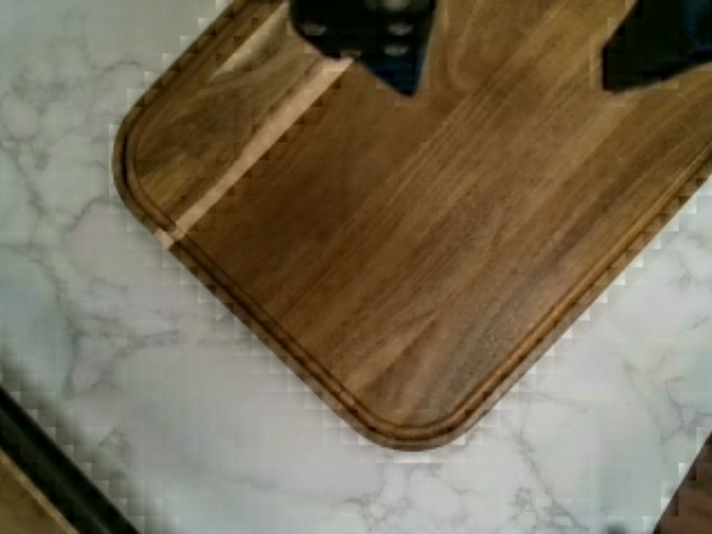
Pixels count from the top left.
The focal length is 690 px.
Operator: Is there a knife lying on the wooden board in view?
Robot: No, there isn't
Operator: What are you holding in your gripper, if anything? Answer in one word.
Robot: Nothing
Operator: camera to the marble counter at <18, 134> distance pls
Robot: Approx. 49.5 cm
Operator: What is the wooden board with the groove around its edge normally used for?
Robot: Cutting food
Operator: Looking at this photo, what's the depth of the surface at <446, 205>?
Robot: Approx. 45.0 cm
